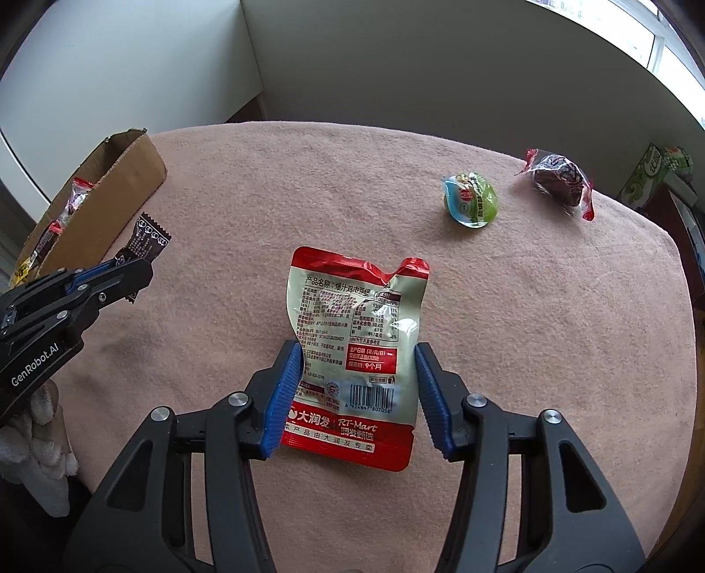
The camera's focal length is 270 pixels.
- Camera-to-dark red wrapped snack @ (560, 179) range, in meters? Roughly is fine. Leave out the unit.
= 0.16
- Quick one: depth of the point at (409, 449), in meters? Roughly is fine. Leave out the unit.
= 0.10
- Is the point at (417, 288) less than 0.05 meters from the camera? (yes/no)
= No
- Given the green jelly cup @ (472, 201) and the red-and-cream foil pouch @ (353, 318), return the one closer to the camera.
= red-and-cream foil pouch
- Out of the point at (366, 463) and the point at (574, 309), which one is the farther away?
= point at (574, 309)
